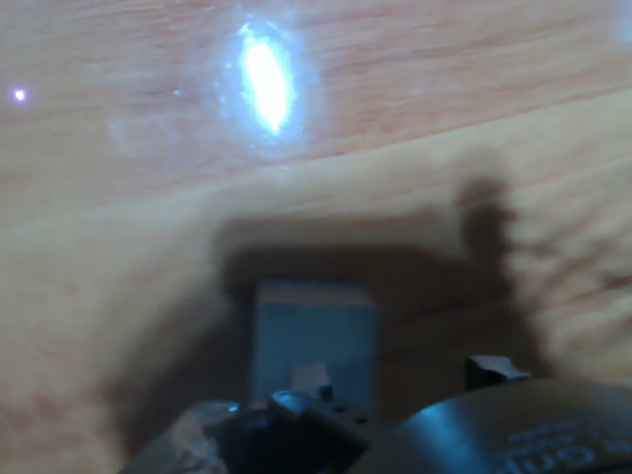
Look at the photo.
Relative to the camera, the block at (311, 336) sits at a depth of 23.6 centimetres.
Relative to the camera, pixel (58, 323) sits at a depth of 27.1 centimetres.
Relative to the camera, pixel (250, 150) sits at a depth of 27.0 centimetres.
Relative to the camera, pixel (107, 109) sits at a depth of 26.0 centimetres.
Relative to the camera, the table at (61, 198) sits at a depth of 26.3 centimetres.
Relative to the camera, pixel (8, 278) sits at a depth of 26.5 centimetres.
